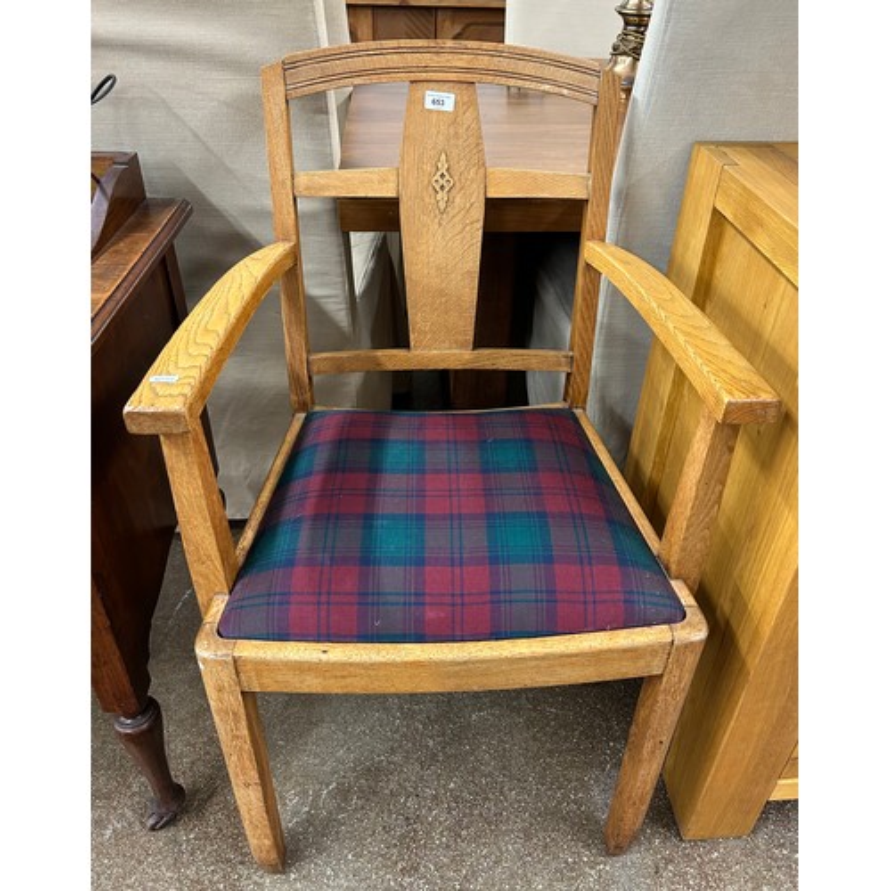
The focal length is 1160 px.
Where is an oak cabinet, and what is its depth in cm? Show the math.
Pixel: (754, 496)
Opposite edges: (738, 143), (738, 833)
Apparent size = 833 − 143 = 690 px
Physical size ≈ 87.2 cm
Distance = focal length × physical size / apparent size = 1160 × 87.2 / 690 = 146.6 cm
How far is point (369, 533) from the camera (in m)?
1.38
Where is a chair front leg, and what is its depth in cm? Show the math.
Pixel: (243, 749)
Opposite edges: (212, 610), (277, 872)
Apparent size = √((277 − 212)² + (872 − 610)²) = 270 px
Physical size ≈ 32.2 cm
Distance = focal length × physical size / apparent size = 1160 × 32.2 / 270 = 138.3 cm
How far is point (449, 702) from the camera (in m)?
1.81
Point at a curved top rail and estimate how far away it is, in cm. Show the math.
Pixel: (439, 66)
Opposite edges: (275, 63), (599, 70)
Apparent size = √((599 − 275)² + (70 − 63)²) = 324 px
Physical size ≈ 41.6 cm
Distance = focal length × physical size / apparent size = 1160 × 41.6 / 324 = 148.9 cm
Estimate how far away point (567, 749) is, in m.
1.74
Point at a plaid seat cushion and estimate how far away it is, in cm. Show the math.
Pixel: (444, 533)
Opposite edges: (255, 540), (637, 533)
Apparent size = √((637 − 255)² + (540 − 533)²) = 382 px
Physical size ≈ 45.2 cm
Distance = focal length × physical size / apparent size = 1160 × 45.2 / 382 = 137.3 cm
